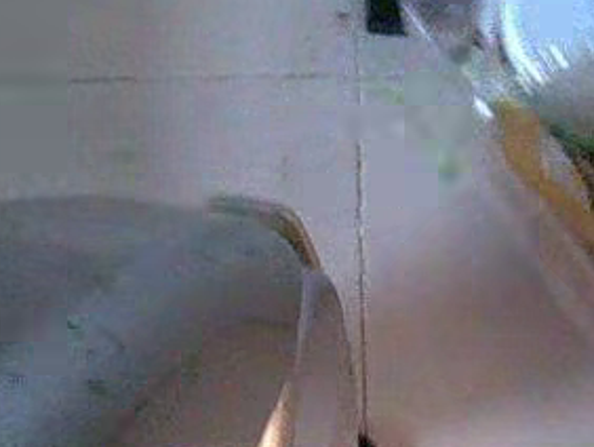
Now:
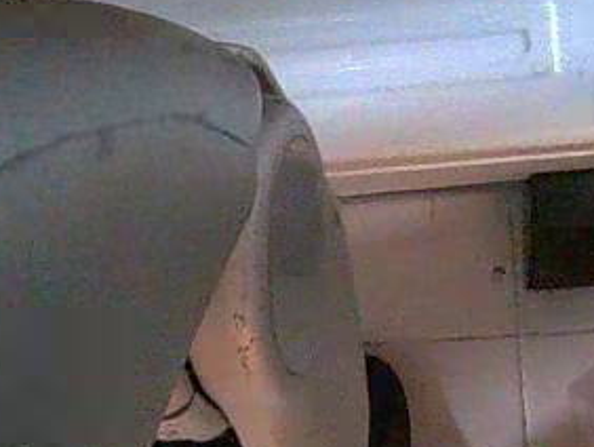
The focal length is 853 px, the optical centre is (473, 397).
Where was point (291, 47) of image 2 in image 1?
out of view
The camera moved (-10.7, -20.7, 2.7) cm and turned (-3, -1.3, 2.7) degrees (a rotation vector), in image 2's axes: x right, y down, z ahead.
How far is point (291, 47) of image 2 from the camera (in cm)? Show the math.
In image 1: out of view, so can't triangulate
Depth by eye ≈ 38.1 cm
